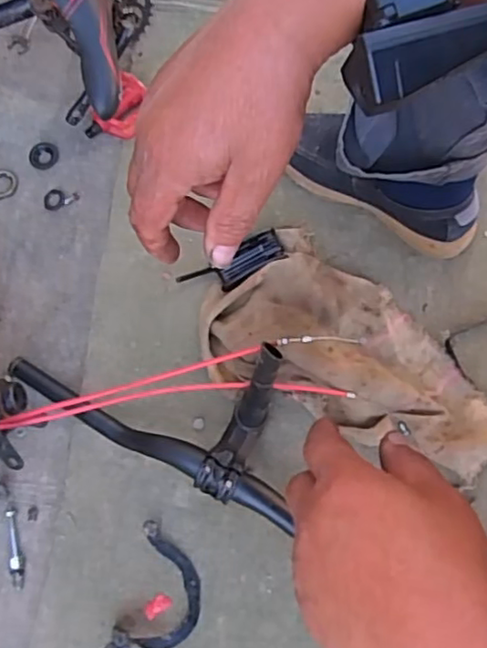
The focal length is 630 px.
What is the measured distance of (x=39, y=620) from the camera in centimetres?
67.3

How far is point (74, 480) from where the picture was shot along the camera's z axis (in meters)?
0.703

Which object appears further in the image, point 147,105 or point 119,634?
point 119,634

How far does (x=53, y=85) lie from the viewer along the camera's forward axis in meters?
0.809

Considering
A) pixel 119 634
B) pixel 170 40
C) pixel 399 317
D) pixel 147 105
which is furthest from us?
pixel 170 40

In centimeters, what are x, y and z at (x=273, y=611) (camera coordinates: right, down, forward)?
(2.9, 29.0, 67.8)

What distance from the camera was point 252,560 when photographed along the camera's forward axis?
68.8 cm

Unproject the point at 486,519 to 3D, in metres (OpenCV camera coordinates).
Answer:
(0.255, 0.204, 0.697)

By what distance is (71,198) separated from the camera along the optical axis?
769 mm

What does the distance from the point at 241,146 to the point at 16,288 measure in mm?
531

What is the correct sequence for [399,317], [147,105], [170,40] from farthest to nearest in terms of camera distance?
[170,40] → [399,317] → [147,105]

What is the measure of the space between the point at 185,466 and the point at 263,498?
8.4cm

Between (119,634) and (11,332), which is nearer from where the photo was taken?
(119,634)

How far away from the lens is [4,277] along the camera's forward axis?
2.473ft

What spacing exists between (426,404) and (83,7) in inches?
22.32

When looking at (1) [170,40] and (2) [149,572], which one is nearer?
(2) [149,572]

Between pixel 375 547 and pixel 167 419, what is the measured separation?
1.525ft

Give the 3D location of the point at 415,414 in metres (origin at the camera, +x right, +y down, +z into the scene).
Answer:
(0.185, 0.095, 0.702)

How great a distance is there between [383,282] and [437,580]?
509 mm

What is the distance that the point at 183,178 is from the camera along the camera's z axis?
0.306 metres

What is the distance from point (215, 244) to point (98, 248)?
17.49 inches

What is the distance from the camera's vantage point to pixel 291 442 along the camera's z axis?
0.707 metres

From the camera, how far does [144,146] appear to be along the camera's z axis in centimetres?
31.1
